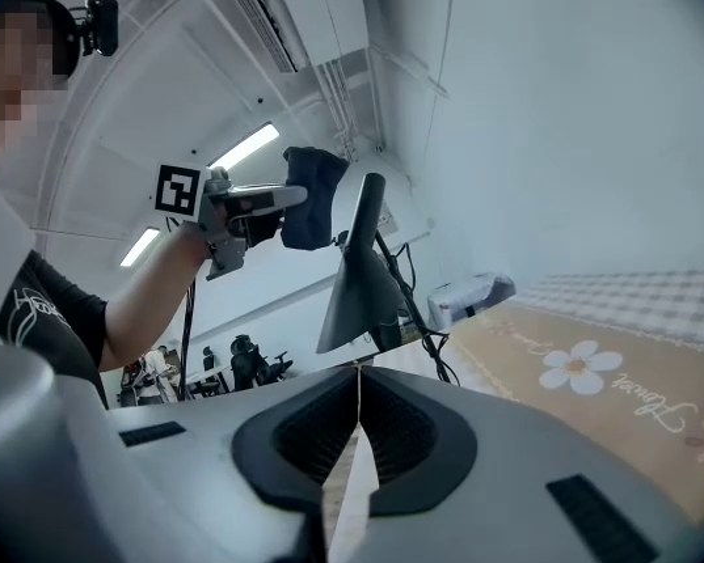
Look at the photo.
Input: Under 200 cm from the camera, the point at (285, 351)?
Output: No
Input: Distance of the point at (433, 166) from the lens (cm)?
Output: Around 174.1 cm
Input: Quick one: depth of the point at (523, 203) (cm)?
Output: Around 83.5 cm
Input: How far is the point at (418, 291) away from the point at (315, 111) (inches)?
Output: Around 108.4 in
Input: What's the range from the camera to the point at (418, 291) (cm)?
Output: Around 276.1 cm
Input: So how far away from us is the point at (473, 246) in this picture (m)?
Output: Around 1.683 m
